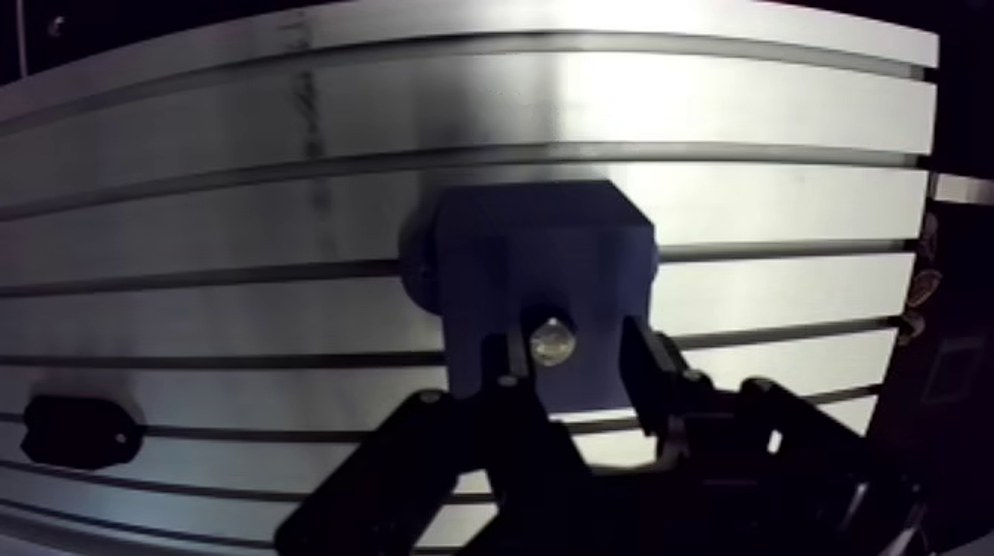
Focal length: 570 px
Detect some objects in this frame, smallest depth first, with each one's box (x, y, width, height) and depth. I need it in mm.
1. blue block: [430, 182, 228, 231], 185 mm
2. black plastic part: [21, 396, 124, 74], 290 mm

